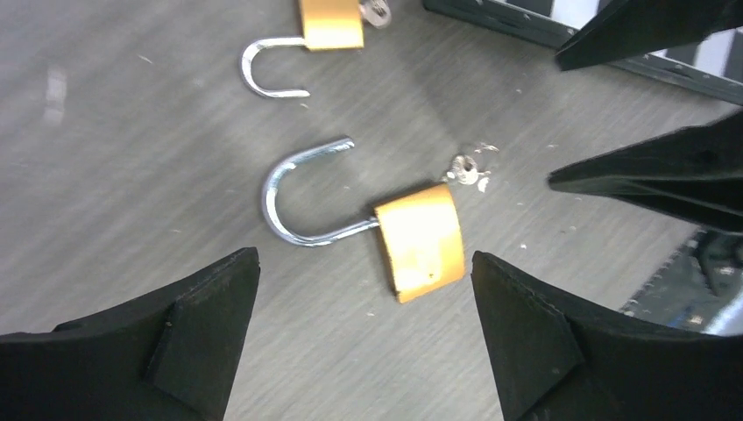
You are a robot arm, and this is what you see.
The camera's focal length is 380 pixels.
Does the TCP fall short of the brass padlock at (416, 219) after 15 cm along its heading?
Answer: no
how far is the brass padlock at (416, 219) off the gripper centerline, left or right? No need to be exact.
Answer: right 3 cm
